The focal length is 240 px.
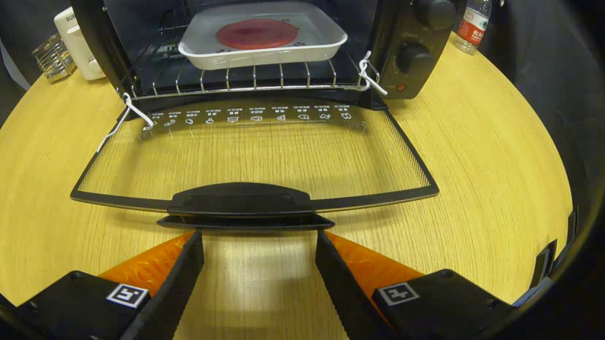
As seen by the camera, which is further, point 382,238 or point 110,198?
point 382,238

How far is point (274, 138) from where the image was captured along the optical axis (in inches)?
8.65

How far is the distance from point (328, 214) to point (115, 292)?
16.3 cm

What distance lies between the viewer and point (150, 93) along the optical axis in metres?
0.187

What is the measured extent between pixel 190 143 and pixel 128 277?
160mm

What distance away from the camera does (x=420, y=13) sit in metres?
0.141

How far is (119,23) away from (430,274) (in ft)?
1.000

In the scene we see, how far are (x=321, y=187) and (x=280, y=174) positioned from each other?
3.7cm

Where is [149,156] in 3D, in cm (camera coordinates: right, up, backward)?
(-14.4, 1.2, -19.5)

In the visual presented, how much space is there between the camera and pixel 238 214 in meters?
0.138

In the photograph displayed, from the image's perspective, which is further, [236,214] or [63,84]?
[63,84]

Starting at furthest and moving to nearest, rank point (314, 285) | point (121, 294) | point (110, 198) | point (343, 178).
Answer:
1. point (343, 178)
2. point (314, 285)
3. point (110, 198)
4. point (121, 294)

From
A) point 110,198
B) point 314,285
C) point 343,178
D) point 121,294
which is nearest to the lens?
point 121,294

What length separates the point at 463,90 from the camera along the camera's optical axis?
29.9 centimetres

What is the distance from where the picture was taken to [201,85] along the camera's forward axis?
19.0 centimetres

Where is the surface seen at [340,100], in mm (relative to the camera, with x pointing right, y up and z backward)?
(39, 77, -224)

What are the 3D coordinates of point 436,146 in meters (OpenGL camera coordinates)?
(0.153, 0.025, -0.240)

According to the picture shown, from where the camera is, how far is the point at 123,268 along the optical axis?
0.274 feet

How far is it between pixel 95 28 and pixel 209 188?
0.181m

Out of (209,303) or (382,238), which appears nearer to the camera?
(209,303)

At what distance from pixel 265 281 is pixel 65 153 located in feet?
0.926

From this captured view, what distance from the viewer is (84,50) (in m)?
0.179

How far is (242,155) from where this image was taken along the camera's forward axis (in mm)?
209
